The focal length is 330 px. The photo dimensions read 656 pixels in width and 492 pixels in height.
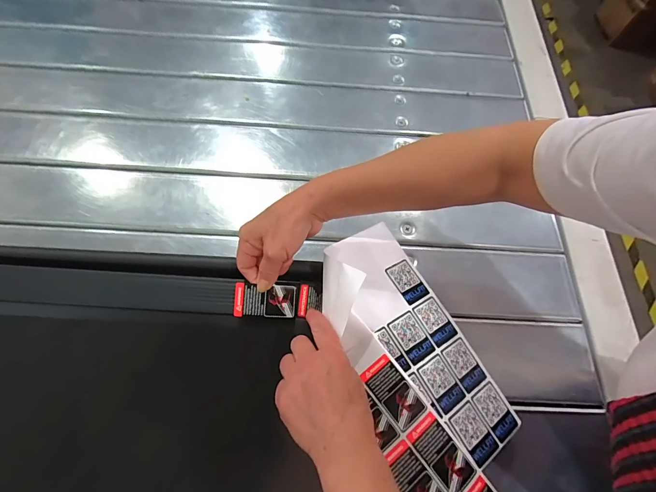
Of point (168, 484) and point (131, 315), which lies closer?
point (168, 484)

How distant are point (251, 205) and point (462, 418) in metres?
0.375

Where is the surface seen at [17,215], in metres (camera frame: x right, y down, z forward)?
(-0.443, -0.044, 0.478)

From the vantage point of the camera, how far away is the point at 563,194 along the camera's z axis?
0.257 m

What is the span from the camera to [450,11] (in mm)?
709

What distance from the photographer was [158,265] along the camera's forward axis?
0.394 m

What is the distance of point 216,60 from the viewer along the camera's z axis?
65.0cm

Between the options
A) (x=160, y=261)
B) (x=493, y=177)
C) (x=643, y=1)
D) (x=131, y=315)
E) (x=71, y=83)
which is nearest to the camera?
(x=493, y=177)

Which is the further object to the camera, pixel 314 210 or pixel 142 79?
pixel 142 79

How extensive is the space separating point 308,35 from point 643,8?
2135 mm

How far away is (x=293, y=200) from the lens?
0.321 meters

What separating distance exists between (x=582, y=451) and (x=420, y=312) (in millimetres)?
252

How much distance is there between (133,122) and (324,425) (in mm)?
549

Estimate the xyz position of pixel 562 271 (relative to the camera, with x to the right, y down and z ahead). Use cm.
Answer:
(33.1, 3.7, 47.1)

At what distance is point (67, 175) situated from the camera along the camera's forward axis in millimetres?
501

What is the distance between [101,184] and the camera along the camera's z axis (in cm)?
49.4

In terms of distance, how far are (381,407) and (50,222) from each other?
506 mm

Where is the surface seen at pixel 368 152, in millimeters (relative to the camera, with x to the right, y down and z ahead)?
(69, -159, 566)

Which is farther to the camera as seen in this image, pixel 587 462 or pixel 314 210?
pixel 587 462

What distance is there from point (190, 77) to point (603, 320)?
741 mm

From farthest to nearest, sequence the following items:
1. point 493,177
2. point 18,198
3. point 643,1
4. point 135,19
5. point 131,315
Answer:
1. point 643,1
2. point 135,19
3. point 18,198
4. point 131,315
5. point 493,177

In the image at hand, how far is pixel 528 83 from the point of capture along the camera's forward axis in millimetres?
630

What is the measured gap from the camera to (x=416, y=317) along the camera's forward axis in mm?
369
